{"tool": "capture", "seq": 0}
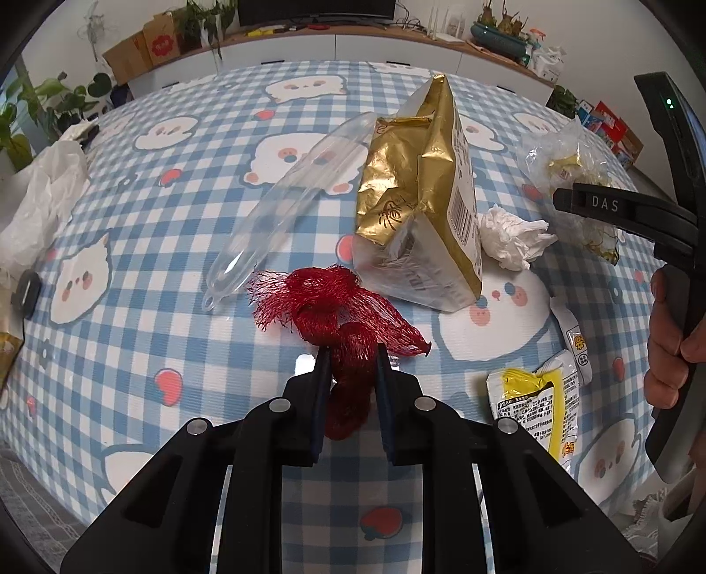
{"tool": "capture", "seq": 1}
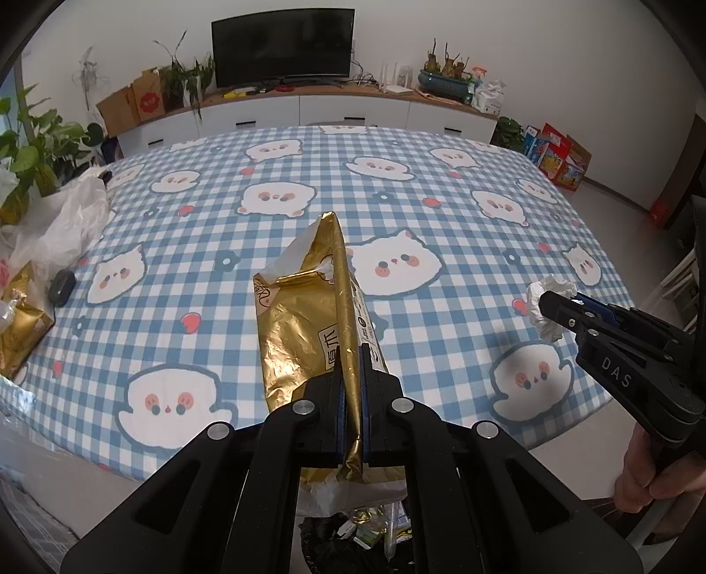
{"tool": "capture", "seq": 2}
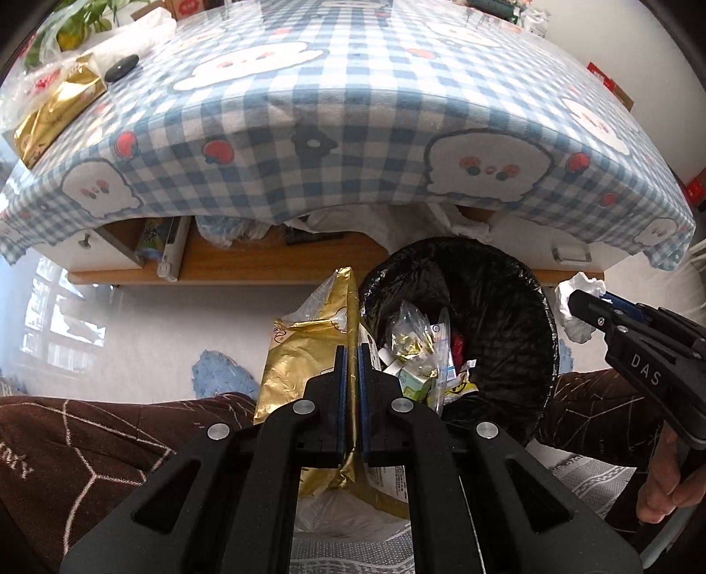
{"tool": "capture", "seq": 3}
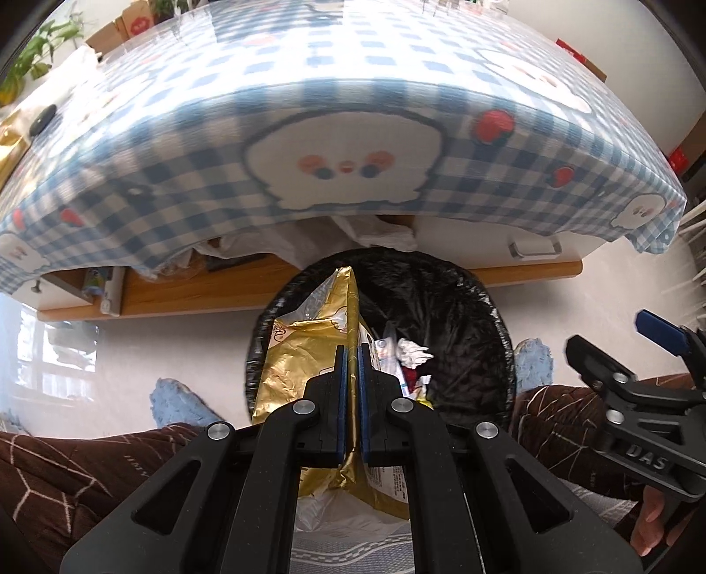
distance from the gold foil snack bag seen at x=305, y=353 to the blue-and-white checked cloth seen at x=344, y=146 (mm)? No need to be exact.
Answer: Around 106mm, point to point.
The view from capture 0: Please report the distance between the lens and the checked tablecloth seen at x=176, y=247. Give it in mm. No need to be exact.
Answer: Depth: 166mm.
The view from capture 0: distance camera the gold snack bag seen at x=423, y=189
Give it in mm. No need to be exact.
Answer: 105mm from the camera.
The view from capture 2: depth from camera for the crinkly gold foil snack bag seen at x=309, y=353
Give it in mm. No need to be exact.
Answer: About 137mm.
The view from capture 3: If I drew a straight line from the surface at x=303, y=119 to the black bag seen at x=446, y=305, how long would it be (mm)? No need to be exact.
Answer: It comes to 267mm.
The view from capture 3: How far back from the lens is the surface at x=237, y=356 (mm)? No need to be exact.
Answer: Roughly 488mm from the viewpoint.
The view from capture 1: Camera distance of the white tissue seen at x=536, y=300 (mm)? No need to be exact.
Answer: That's 170mm.
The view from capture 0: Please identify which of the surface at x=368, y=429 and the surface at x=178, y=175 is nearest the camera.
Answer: I'd say the surface at x=368, y=429.
